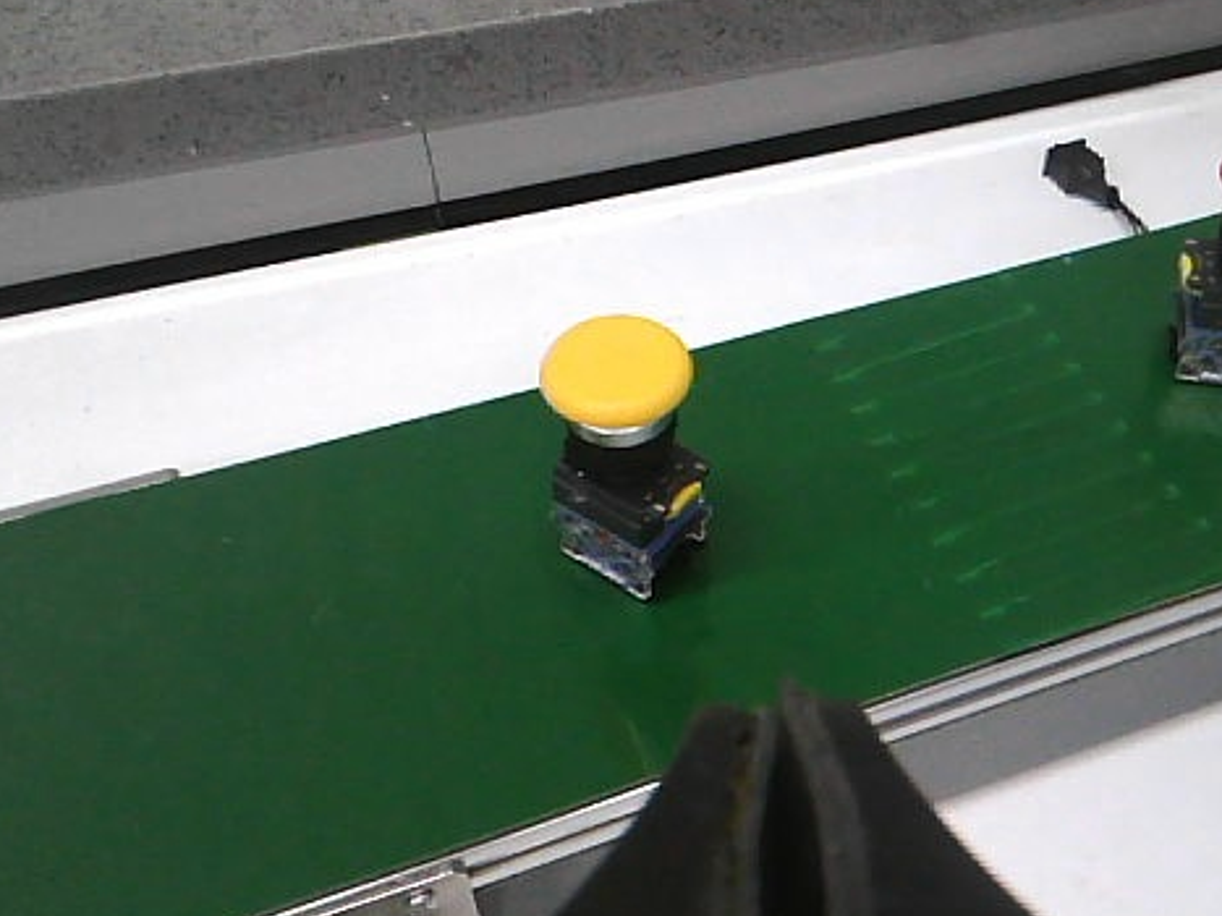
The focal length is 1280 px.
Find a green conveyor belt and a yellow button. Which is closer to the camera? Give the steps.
Green conveyor belt: at (234, 694), depth ≈ 34.3 cm
Yellow button: at (618, 370), depth ≈ 30.6 cm
Comparison: 30.6 < 34.3
Closer: yellow button
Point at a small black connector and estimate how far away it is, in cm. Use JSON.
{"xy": [1071, 160], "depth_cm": 60.0}
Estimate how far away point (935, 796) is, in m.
0.398
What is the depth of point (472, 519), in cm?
38.4
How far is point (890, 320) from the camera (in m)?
0.442
